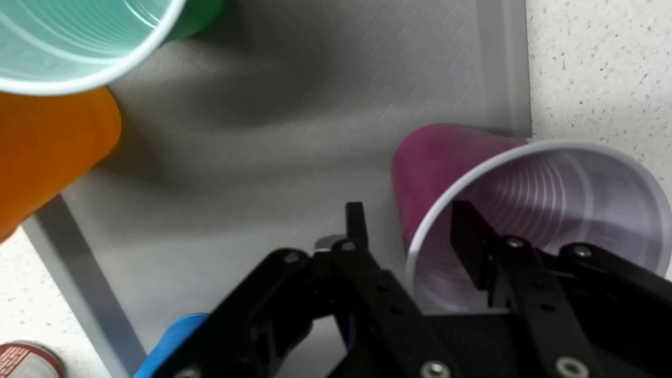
Question: camera to the surface at x=51, y=224 distance pls
Answer in mm.
Answer: about 243 millimeters

Question: Depth of the surface at x=53, y=160 from the viewer (mm)?
Answer: about 156 millimeters

Question: Is the distance from the camera to the surface at x=290, y=239 greater than the distance to the surface at x=404, y=42? True or false?
Answer: true

Question: distance the surface at x=53, y=160 and the surface at x=471, y=107
Answer in mm.
Answer: about 208 millimeters

Question: What's the 3D distance the surface at x=51, y=224 to the surface at x=174, y=19 (mm)?
Answer: about 212 millimeters

Question: What is the depth value of the surface at x=642, y=255 (mm)?
Answer: about 137 millimeters

Question: Give the depth of the surface at x=471, y=107 relative to the camera. Answer in mm.
Answer: about 225 millimeters

